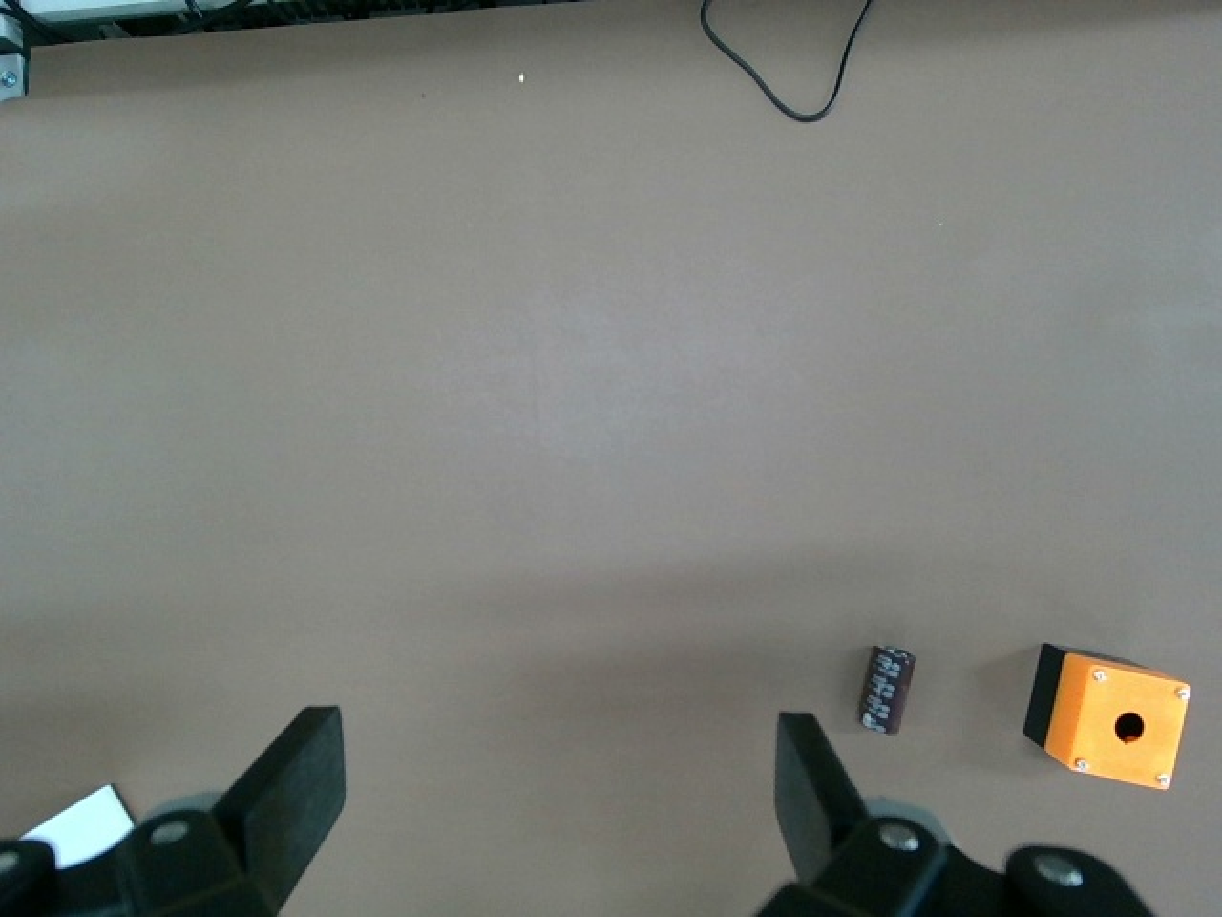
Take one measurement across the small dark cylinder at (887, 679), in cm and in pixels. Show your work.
Real span ≈ 6.4 cm
Opposite edges: (876, 730), (895, 648)
Apparent span = √((895 - 876)² + (730 - 648)²) = 84 px
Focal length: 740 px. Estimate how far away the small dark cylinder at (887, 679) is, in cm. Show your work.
Distance = focal length × real span / apparent span = 740 × 6.4 / 84 = 56.4 cm
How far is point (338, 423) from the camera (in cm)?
59.5
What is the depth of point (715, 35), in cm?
58.0
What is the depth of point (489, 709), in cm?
59.5
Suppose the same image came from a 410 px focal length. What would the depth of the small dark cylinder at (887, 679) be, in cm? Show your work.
Distance = focal length × real span / apparent span = 410 × 6.4 / 84 = 31.2 cm
